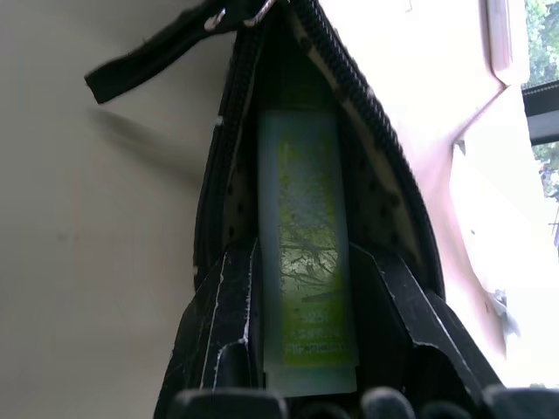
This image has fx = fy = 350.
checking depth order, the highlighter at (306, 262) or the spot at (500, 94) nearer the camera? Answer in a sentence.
Of the highlighter at (306, 262) and the spot at (500, 94), nearest the camera position is the highlighter at (306, 262).
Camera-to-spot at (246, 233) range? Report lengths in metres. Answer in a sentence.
The spot at (246, 233) sits 0.094m from the camera.
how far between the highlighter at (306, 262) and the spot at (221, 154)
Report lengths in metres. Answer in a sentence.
A string stretched from the highlighter at (306, 262) to the spot at (221, 154) would measure 0.034m.
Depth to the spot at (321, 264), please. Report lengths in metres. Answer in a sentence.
The distance from the camera to the spot at (321, 264) is 0.086m.
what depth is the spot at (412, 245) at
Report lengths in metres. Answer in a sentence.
Relative to the camera, the spot at (412, 245) sits at a depth of 0.079m.
